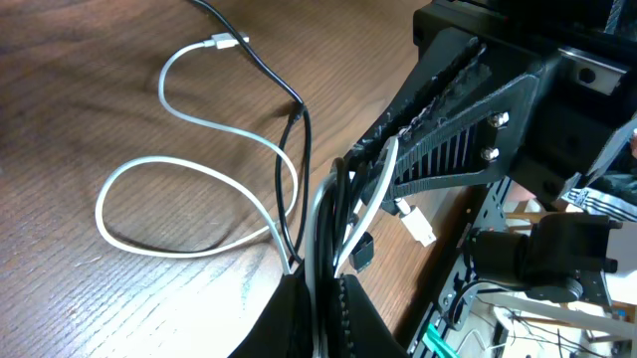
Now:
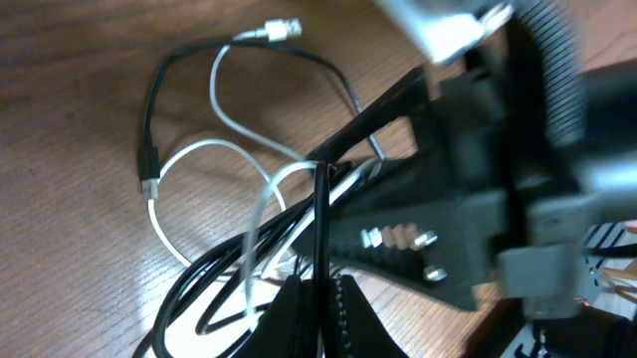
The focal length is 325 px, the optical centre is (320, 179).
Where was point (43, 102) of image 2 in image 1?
out of view
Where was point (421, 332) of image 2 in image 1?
[382, 279]
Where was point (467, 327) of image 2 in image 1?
[416, 268]
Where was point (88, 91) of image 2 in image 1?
[37, 87]
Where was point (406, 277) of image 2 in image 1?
moved
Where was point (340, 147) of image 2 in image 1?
moved
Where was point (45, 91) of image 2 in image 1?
out of view
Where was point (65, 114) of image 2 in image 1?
[15, 112]
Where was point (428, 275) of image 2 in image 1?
moved
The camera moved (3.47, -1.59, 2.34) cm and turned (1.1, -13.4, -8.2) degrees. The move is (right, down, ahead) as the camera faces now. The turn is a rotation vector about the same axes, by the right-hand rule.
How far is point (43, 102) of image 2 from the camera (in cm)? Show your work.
Same point in image 1: out of view, so can't triangulate
Depth ≈ 18.8 cm
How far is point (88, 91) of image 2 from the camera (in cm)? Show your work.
Same point in image 1: (37, 87)
Lens distortion: small
Without the rotation = (37, 87) rotated by (-1.1, 13.4, 8.2) degrees = (163, 78)
Disparity in x = 163 - 88 = 75 px
Pixels from centre = 163 - 320 = -157 px
Depth = (focal length · move right - pixels from centre · move ahead) / disparity = (325 · 3.47 - (-157) · 2.34) / 75 = (1127.75 - (-367.38)) / 75 = 1495.13 / 75 = 19.9 cm
